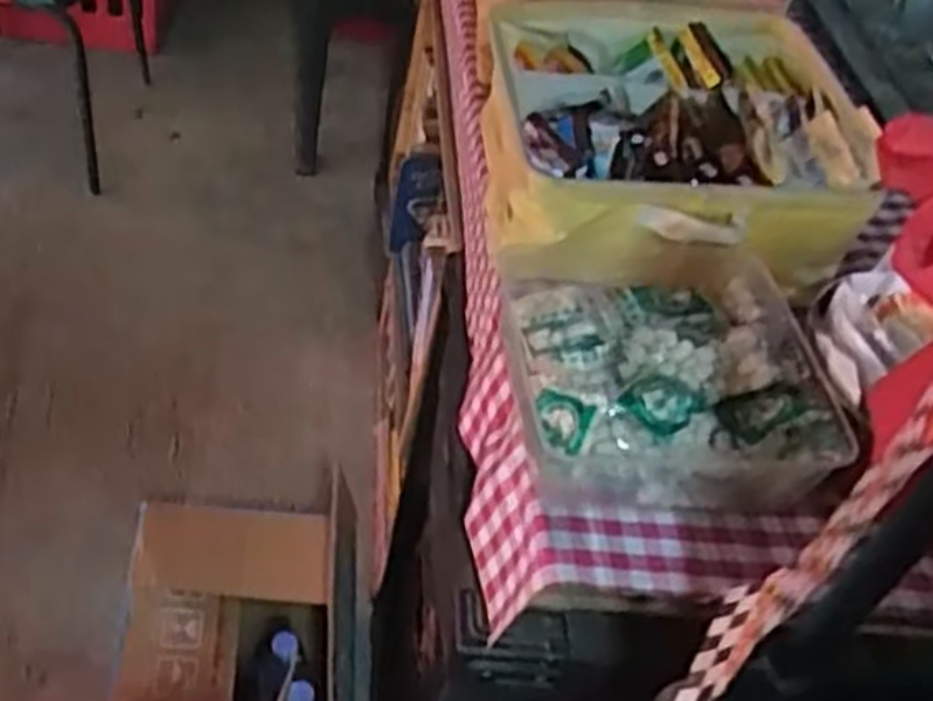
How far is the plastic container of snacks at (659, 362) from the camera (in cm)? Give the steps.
Opposite edges: (512, 378), (827, 380)
True size ≈ 21.8 cm
Size in pixels = √((827 - 512)² + (380 - 378)²) = 315 px
Focal length ≈ 1010 px
Depth = focal length · true size / size in pixels = 1010 · 21.8 / 315 = 69.9 cm
